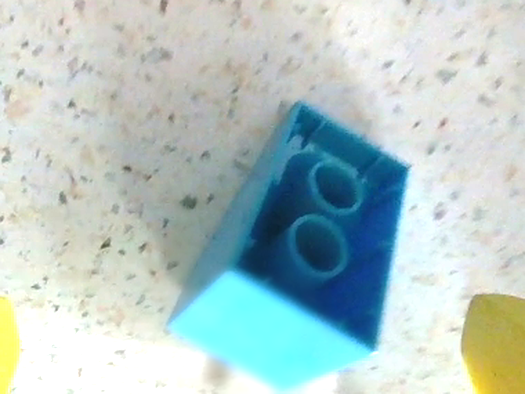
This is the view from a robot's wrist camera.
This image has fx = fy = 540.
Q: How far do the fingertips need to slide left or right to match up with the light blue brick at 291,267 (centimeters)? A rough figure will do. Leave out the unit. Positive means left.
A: -1
